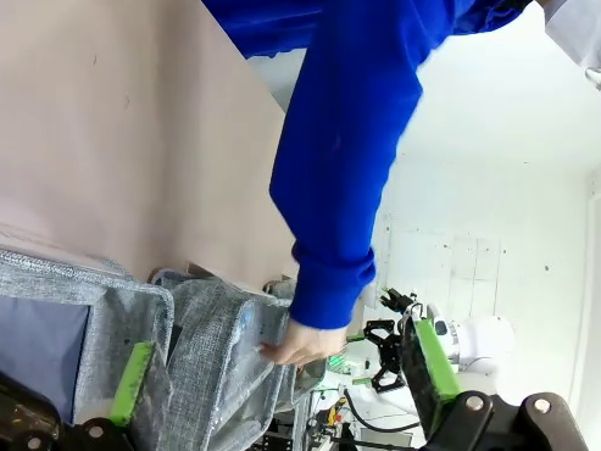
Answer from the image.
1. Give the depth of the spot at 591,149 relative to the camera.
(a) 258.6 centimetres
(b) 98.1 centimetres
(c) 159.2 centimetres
a
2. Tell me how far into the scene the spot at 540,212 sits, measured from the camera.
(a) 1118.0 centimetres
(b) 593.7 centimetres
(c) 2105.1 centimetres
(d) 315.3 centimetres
d
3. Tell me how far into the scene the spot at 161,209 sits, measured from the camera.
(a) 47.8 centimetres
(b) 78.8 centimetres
a
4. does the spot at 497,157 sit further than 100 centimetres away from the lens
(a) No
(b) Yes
b
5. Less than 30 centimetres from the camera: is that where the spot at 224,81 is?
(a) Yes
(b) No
b
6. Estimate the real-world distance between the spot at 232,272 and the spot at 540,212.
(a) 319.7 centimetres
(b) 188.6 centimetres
a
